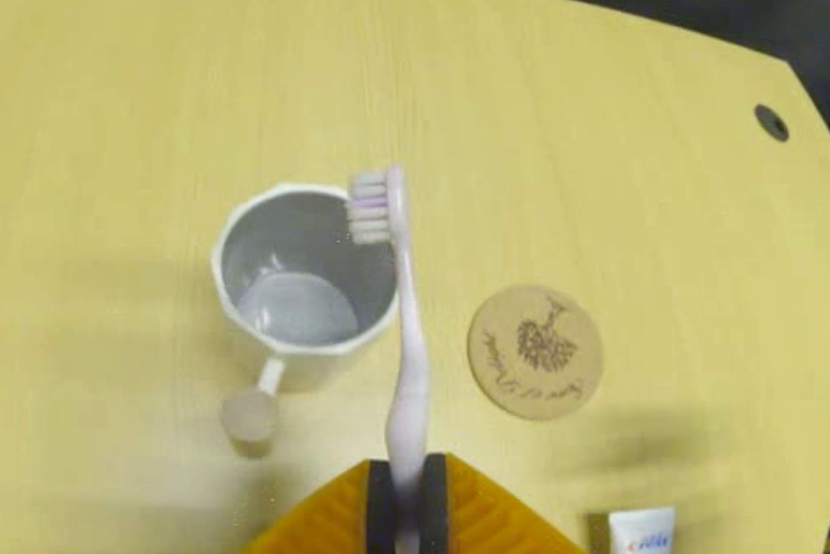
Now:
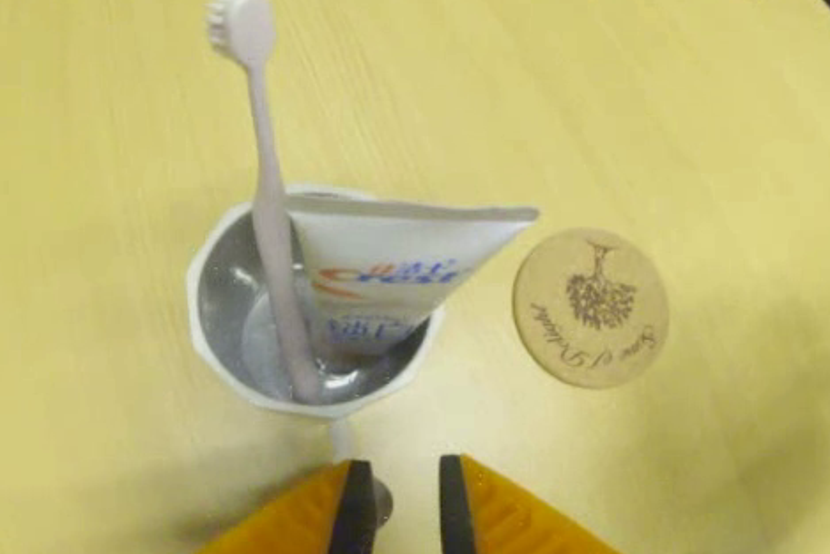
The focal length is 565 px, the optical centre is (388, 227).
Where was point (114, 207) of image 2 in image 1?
[172, 158]
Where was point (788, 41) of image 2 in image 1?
[793, 186]
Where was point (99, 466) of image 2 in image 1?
[71, 353]
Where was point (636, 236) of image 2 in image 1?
[590, 305]
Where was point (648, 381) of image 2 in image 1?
[564, 424]
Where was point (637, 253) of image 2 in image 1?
[587, 320]
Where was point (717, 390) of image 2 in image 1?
[626, 453]
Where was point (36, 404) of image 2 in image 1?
[40, 288]
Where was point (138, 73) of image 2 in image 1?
[230, 64]
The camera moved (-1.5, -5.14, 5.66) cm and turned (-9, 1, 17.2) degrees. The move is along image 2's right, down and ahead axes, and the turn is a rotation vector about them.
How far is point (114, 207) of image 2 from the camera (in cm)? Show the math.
In image 1: (172, 158)
Lens distortion: too large to triangulate
Depth by eye ≈ 31.1 cm
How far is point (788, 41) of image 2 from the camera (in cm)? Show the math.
In image 1: (793, 186)
Lens distortion: too large to triangulate
Depth by eye ≈ 47.6 cm
